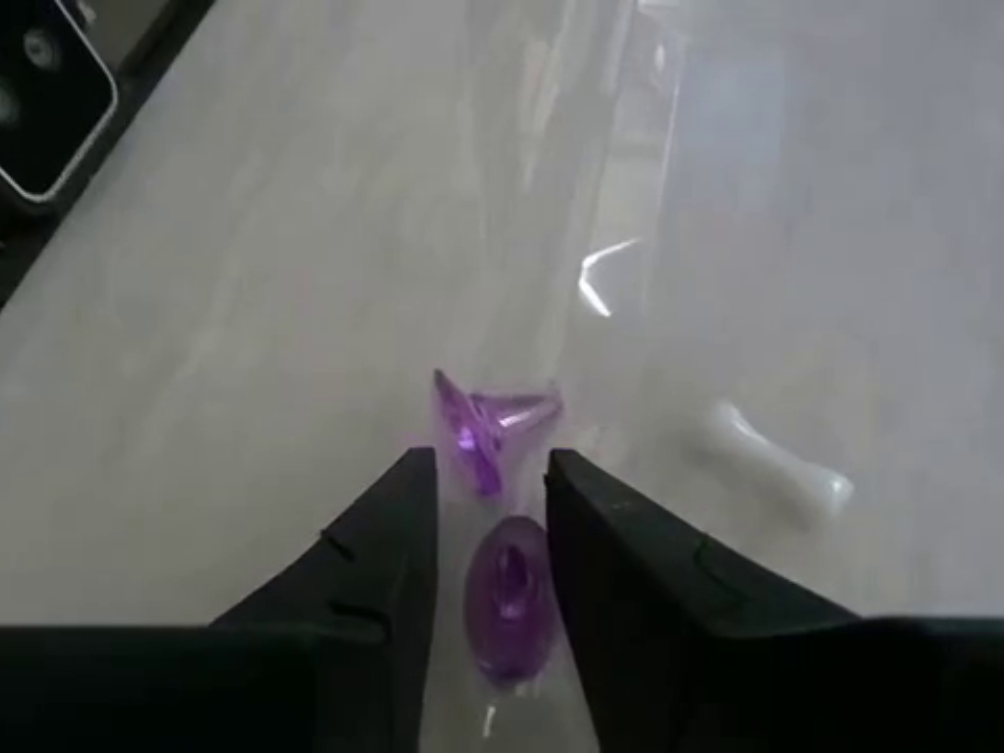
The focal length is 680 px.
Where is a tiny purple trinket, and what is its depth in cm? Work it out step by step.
Pixel: (509, 582)
Opposite edges: (510, 517), (510, 685)
Apparent size = 685 - 517 = 168 px
Actual size ~ 2.5 cm
Distance = focal length * actual size / apparent size = 680 * 2.5 / 168 = 10.1 cm
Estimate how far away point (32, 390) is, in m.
0.141
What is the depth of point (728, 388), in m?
0.120
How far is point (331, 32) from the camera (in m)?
0.196
